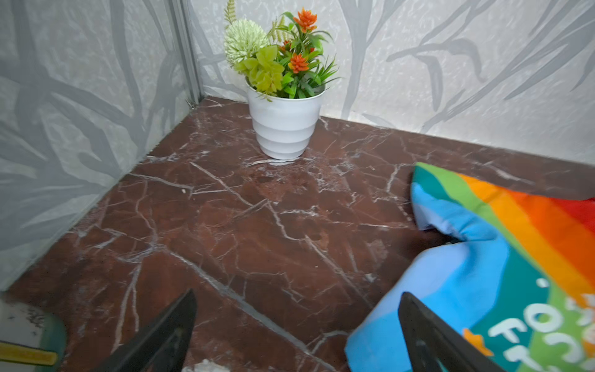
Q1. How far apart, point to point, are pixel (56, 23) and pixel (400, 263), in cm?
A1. Roughly 52.1 cm.

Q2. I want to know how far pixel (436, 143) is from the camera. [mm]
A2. Roughly 479 mm.

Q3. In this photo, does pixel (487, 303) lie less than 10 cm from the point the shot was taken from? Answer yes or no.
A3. No.

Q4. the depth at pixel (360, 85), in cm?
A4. Roughly 49.1 cm.

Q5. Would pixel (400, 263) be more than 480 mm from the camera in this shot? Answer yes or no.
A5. No.

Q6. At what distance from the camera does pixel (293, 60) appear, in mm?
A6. Roughly 285 mm.

